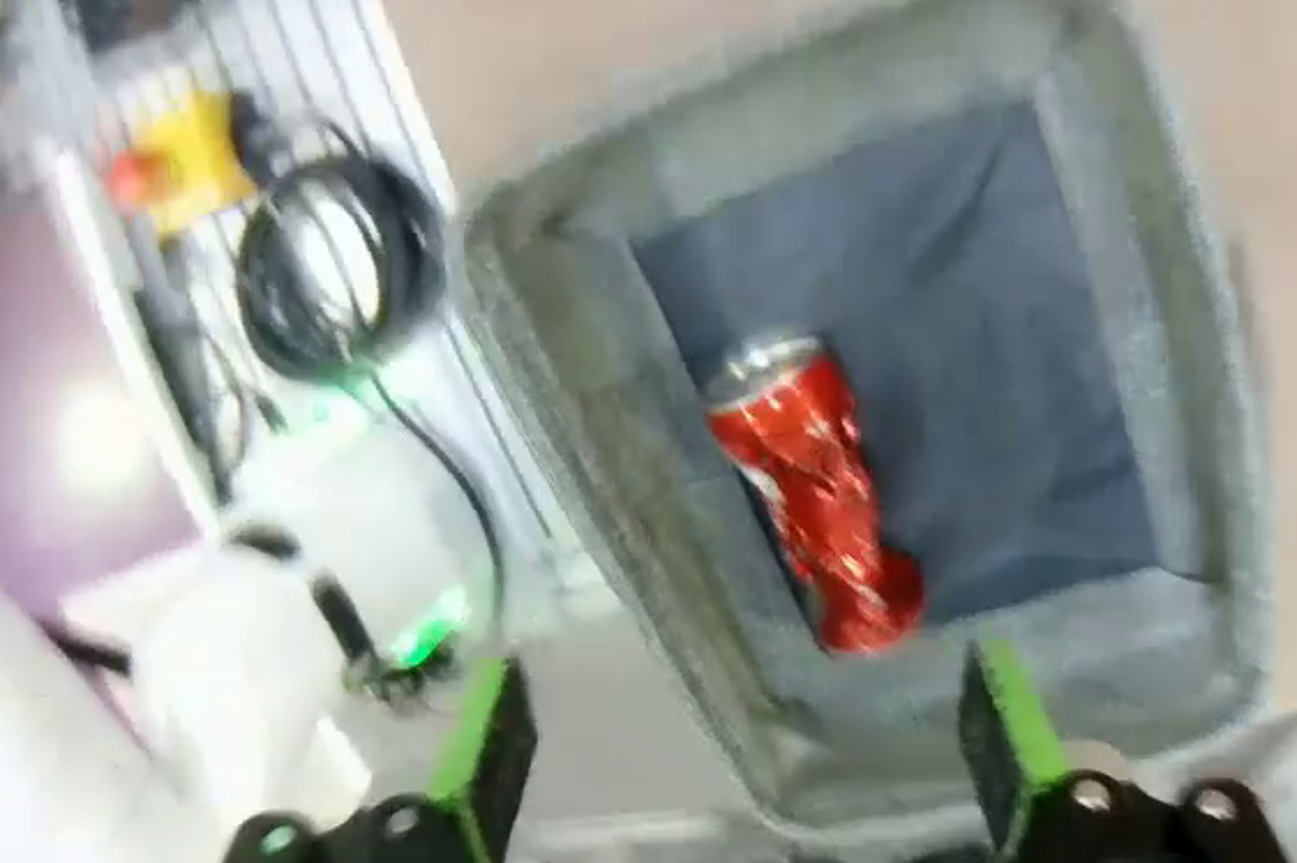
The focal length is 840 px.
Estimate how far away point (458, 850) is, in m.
0.089
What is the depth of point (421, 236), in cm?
47.9
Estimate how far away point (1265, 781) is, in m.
1.251
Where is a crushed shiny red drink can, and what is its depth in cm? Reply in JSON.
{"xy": [781, 402], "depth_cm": 28.5}
